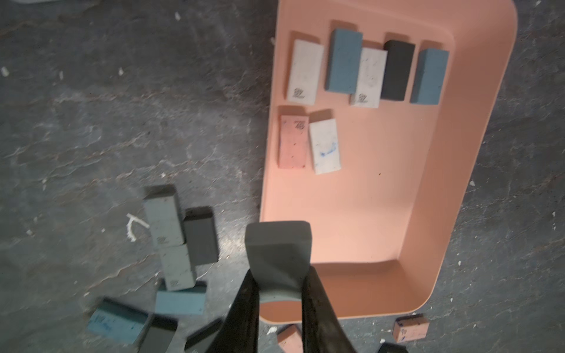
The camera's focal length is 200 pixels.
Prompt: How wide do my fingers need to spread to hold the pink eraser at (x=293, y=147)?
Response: 2.4 centimeters

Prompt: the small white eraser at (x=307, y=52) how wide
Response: 2.5 centimeters

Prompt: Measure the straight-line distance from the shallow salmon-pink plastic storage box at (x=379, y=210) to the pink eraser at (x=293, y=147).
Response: 11.8 centimeters

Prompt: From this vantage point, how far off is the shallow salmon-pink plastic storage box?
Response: 21.2 centimeters

